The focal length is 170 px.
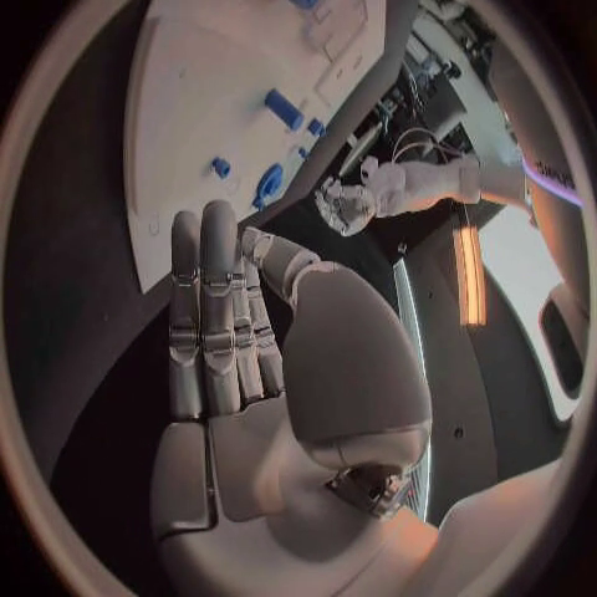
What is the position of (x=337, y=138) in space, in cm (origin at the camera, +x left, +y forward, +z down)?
(-14.7, 45.4, -42.8)

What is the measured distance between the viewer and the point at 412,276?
251.7cm

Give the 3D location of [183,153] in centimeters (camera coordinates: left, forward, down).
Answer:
(8.9, 9.7, -9.2)

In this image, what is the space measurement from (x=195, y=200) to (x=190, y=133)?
0.073 m

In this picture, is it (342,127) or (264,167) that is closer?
(264,167)

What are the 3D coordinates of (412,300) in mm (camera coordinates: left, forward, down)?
(-1894, 2283, 35)

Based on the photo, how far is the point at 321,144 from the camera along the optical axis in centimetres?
38.5

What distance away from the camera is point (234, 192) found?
21.9 cm

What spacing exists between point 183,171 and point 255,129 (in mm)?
92

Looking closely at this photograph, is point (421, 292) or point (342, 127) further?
point (421, 292)

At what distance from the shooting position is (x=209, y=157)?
4.98 inches

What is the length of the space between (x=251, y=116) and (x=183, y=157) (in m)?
0.079

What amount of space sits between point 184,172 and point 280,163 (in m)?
0.207

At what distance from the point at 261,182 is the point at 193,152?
0.170 meters

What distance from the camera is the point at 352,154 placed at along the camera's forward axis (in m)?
1.357

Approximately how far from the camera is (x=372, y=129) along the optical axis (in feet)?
3.679

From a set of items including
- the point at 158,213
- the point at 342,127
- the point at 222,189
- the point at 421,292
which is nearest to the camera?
the point at 158,213

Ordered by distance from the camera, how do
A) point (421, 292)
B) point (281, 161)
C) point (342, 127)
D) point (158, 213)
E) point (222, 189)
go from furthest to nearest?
point (421, 292) → point (342, 127) → point (281, 161) → point (222, 189) → point (158, 213)

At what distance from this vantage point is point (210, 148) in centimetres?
12.0

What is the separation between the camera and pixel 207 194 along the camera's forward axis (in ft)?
0.547

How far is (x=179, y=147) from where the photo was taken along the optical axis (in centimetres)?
9.0

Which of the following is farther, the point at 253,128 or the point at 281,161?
the point at 281,161
